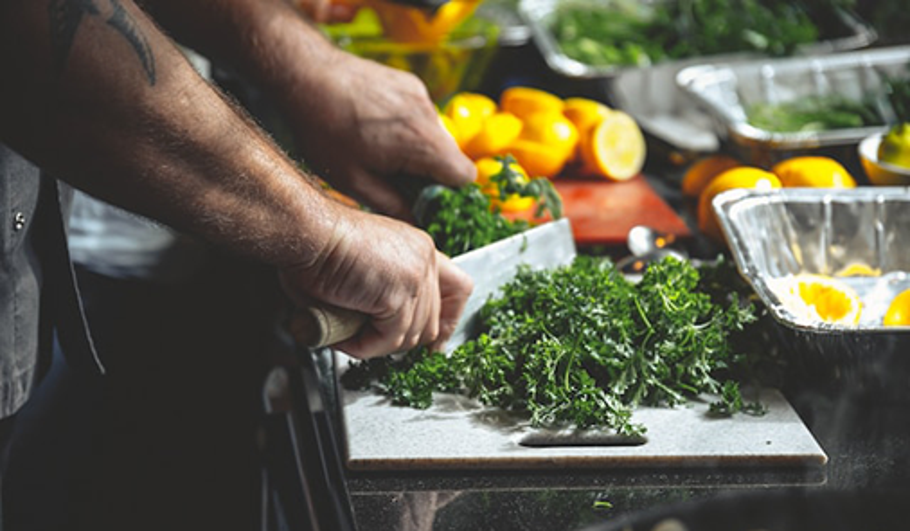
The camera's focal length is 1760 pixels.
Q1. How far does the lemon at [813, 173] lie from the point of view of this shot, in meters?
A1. It's roughly 1.56 metres from the lens.

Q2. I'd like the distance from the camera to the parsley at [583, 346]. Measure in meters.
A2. Around 1.29 metres.

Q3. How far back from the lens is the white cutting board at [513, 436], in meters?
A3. It's about 1.26 metres away.

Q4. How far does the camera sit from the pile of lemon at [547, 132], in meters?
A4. I'd say 1.75 metres.

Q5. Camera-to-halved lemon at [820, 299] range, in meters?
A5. The depth is 1.37 metres.

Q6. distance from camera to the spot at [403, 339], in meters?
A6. Approximately 1.32 metres.

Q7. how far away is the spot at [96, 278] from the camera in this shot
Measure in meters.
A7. It's roughly 1.94 metres from the lens.

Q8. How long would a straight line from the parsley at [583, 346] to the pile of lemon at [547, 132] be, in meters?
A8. I get 0.50 metres.

